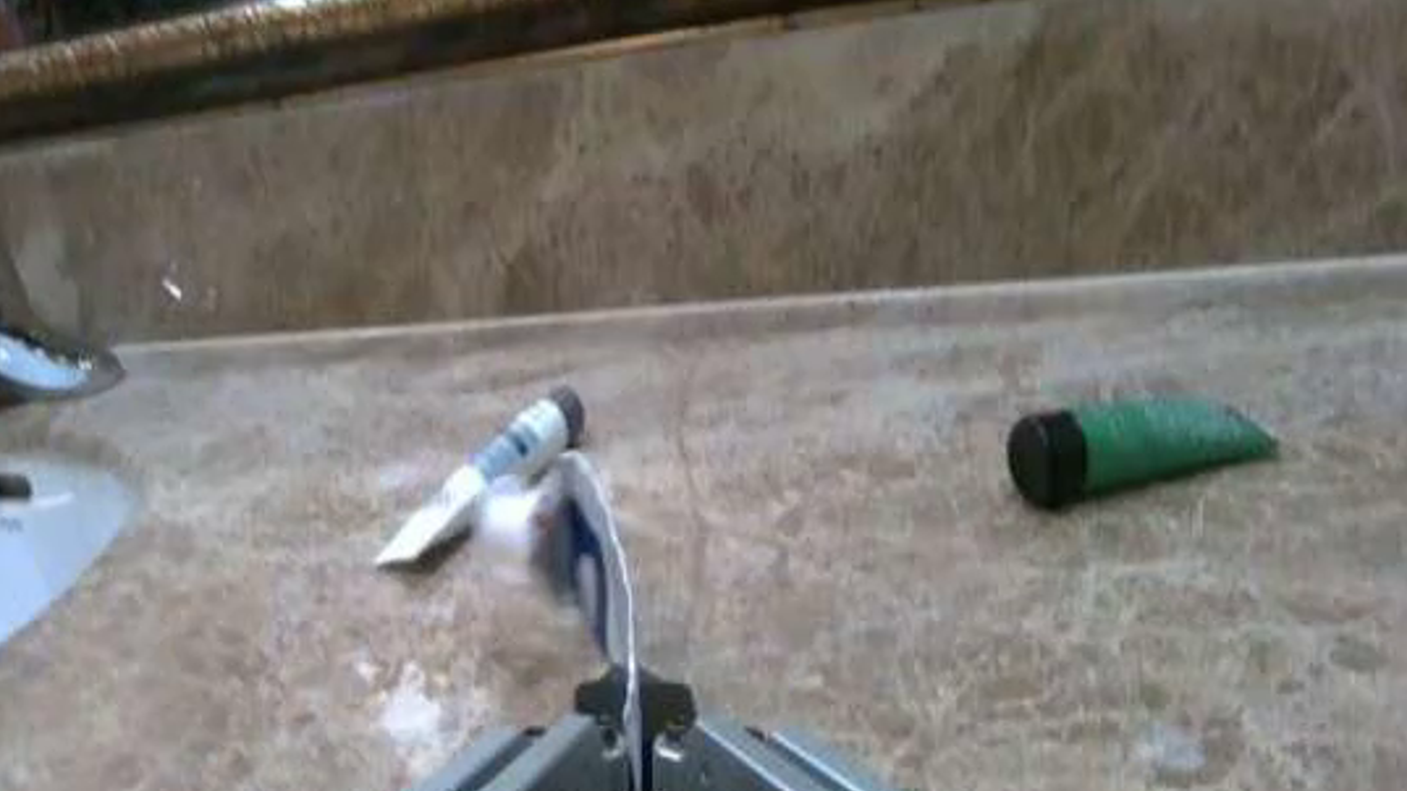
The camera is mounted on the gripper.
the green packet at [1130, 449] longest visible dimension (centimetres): 9.3
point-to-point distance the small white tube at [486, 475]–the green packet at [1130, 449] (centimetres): 25.3
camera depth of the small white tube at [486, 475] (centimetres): 37.5
